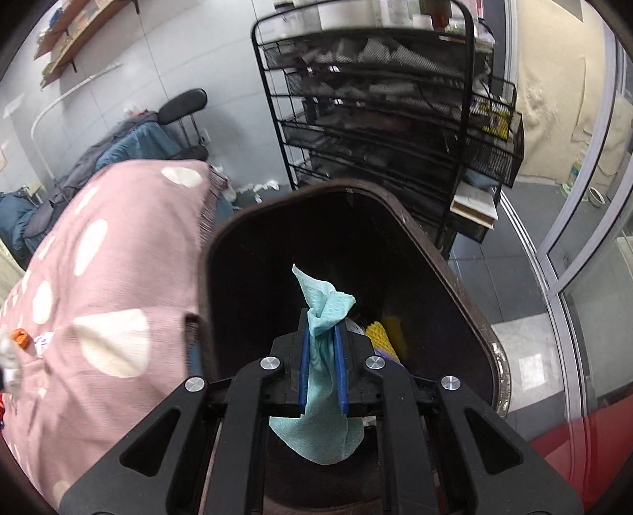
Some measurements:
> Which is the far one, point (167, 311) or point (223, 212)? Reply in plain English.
Farther: point (223, 212)
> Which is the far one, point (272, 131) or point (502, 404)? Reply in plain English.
Farther: point (272, 131)
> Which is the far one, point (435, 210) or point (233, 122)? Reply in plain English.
Farther: point (233, 122)
